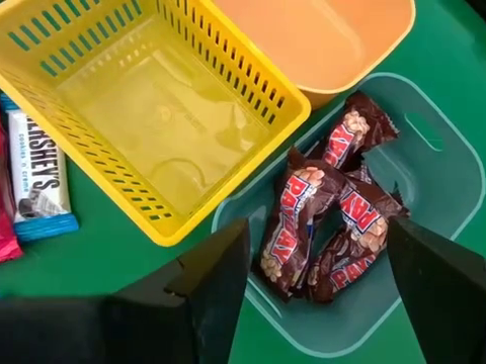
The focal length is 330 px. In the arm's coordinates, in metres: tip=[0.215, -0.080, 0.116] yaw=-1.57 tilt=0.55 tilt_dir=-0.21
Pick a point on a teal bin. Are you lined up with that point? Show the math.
Teal bin: pixel (441, 172)
Spot straight below the gripper: (284, 239)
Error right in the image ≈ 0.108 m
Error up in the image ≈ 0.046 m
Image right, in the arm's axes = (cos(yaw), sin(yaw)) = (cos(-1.57), sin(-1.57)) = (0.001, -1.000)
Image up, in the arm's axes = (-sin(yaw), cos(yaw)) = (1.000, 0.001)
Move = error right × image right + error up × image up = 0.108 × (0.001, -1.000) + 0.046 × (1.000, 0.001) = (0.046, -0.108) m
New position = tip + move = (0.215, -0.080) + (0.046, -0.108) = (0.261, -0.188) m
Length of the move = √(0.046² + (-0.108)²) = 0.117 m
Lined up (within 0.02 m)? 0.117 ≥ 0.02, so no
